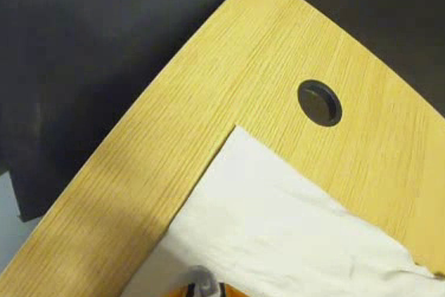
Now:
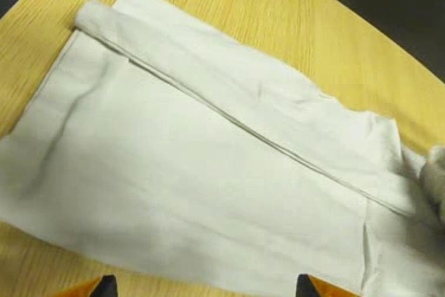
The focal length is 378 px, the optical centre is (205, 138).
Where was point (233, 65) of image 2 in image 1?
[331, 243]
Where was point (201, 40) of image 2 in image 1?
[303, 212]
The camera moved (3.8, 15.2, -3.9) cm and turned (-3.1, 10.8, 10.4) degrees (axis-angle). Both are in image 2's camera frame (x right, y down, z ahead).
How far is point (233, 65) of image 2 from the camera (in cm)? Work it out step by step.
Same point in image 1: (331, 243)
Lens distortion: too large to triangulate
Estimated depth ≈ 36.5 cm
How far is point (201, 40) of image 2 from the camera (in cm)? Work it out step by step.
Same point in image 1: (303, 212)
Lens distortion: too large to triangulate
Estimated depth ≈ 36.0 cm
